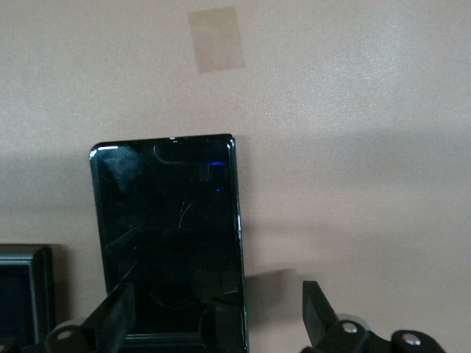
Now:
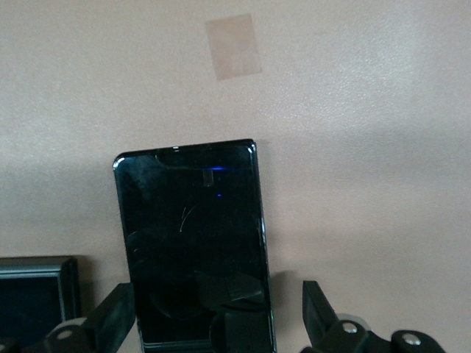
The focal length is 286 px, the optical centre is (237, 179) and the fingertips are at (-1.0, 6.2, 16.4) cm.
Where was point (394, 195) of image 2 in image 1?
[373, 197]
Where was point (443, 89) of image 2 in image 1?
[427, 92]
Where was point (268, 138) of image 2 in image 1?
[248, 134]
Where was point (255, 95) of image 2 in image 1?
[236, 90]
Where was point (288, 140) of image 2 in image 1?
[269, 136]
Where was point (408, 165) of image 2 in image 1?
[388, 166]
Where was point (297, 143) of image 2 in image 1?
[278, 140]
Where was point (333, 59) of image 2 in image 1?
[317, 57]
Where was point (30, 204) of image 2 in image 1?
[5, 191]
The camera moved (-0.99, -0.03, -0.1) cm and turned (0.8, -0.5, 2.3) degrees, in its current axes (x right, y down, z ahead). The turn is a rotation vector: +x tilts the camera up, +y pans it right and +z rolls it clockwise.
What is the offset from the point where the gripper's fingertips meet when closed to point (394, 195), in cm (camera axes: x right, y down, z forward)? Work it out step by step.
Match in image 1: (373, 197)
Lens distortion: small
Corrected for the turn = (373, 197) rotated by (-0.8, 0.5, -2.3) degrees = (377, 196)
Disparity in x = 377 − 394 = -17 px
Pixels from centre = 377 − 237 = 140 px
Depth = (focal length × move right − pixels from centre × move ahead) / disparity = (286 × (-0.99) − 140 × (-0.1)) / (-17) = (-283.14 − (-14)) / (-17) = -269.14 / (-17) = 15.8 cm
Right of the camera = (x − centre x) × depth / focal length = (394 − 237) × 15.8 / 286 = 8.7 cm
Down from the camera = (y − centre y) × depth / focal length = (195 − 179) × 15.8 / 286 = 0.9 cm
From the fingertips = (right, down, depth) − fingertips = (8.7, 0.9, 15.8) − (-1.0, 6.2, 16.4) = (9.7, -5.3, -0.6) cm
Between the fingers? no
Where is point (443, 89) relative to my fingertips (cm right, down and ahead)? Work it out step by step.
Match in image 1: (427, 92)
Lens distortion: small
Corrected for the turn = (427, 92) rotated by (-0.8, 0.5, -2.3) degrees = (426, 88)
Disparity in x = 426 − 443 = -17 px
Pixels from centre = 426 − 237 = 189 px
Depth = (focal length × move right − pixels from centre × move ahead) / disparity = (286 × (-0.99) − 189 × (-0.1)) / (-17) = (-283.14 − (-18.9)) / (-17) = -264.24 / (-17) = 15.5 cm
Right of the camera ≈ 11.3 cm
Down from the camera ≈ -5.0 cm
From the fingertips = (right, down, depth) − fingertips = (11.3, -5.0, 15.5) − (-1.0, 6.2, 16.4) = (12.3, -11.2, -0.9) cm
Between the fingers? no
